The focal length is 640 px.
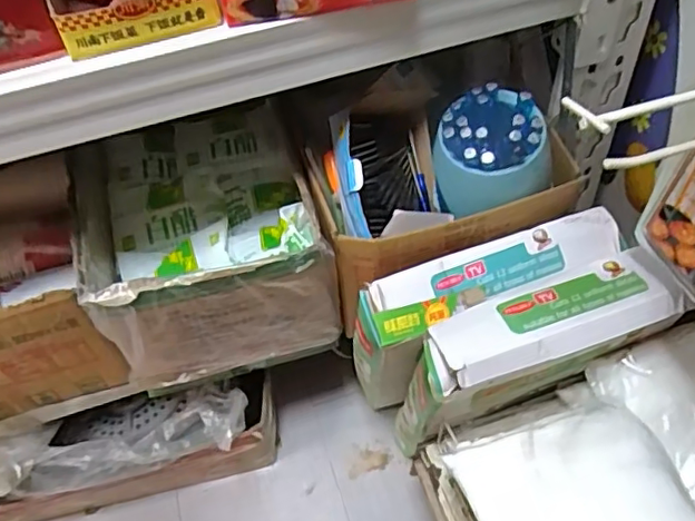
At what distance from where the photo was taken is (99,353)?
66.2 centimetres

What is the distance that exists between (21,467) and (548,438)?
0.568m

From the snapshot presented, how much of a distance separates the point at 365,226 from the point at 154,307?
0.693ft

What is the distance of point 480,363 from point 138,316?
0.313 metres

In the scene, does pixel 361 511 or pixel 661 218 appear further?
pixel 361 511

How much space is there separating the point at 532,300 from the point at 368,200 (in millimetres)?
181

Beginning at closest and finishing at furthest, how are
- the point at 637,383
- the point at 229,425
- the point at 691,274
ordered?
the point at 691,274
the point at 637,383
the point at 229,425

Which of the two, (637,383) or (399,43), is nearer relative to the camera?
(399,43)

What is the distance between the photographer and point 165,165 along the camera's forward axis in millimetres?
772

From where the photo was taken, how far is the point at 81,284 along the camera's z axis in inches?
23.28

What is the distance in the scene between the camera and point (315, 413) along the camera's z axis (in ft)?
2.894

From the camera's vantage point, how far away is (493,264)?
606 millimetres

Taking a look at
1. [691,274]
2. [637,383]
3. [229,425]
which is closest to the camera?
[691,274]

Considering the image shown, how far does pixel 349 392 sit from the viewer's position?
88.8cm

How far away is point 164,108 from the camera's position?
0.504 metres

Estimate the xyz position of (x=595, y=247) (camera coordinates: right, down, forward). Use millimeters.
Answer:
(236, -12, 605)

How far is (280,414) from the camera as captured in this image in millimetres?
890

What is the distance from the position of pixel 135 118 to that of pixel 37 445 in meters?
0.455

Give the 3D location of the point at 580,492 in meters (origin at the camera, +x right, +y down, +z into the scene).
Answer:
(0.183, 0.182, 0.498)

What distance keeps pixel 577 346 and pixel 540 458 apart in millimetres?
96

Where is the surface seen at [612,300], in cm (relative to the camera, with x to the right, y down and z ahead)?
(22.6, 3.4, 54.2)

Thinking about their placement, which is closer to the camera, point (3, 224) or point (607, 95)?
point (607, 95)

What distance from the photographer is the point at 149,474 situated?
74.5 centimetres
